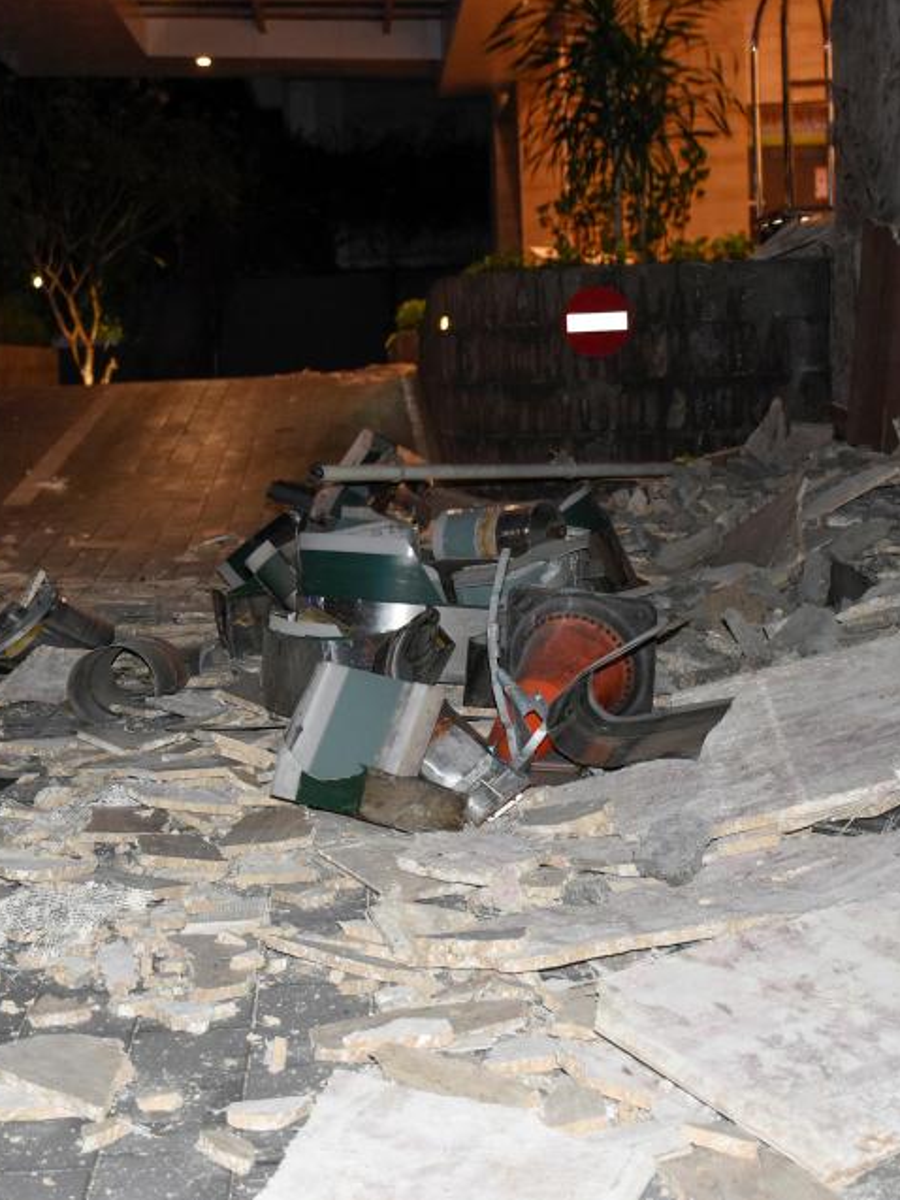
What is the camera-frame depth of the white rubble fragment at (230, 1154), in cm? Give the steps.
Edge pixels: (199, 1133), (255, 1167)
Physical size across the view ≈ 10.9 cm
Size in the image = sqrt((255 - 199)^2 + (1167 - 1133)^2) = 66 px
Focal length ≈ 1740 px
Distance = focal length * physical size / size in the image = 1740 * 10.9 / 66 = 287.4 cm
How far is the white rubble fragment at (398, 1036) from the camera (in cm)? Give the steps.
Edge pixels: (342, 1040), (453, 1028)
Physical size across the view ≈ 21.1 cm
Size in the image = sqrt((453 - 342)^2 + (1040 - 1028)^2) = 112 px
Distance = focal length * physical size / size in the image = 1740 * 21.1 / 112 = 327.8 cm
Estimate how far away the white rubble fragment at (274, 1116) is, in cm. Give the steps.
Edge pixels: (224, 1112), (313, 1103)
Physical size across the view ≈ 15.7 cm
Size in the image = sqrt((313 - 224)^2 + (1112 - 1103)^2) = 89 px
Distance = focal length * physical size / size in the image = 1740 * 15.7 / 89 = 306.9 cm
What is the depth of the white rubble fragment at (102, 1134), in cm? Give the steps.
Edge pixels: (77, 1144), (134, 1125)
Physical size across the view ≈ 10.4 cm
Size in the image = sqrt((134 - 77)^2 + (1144 - 1125)^2) = 60 px
Distance = focal length * physical size / size in the image = 1740 * 10.4 / 60 = 301.6 cm
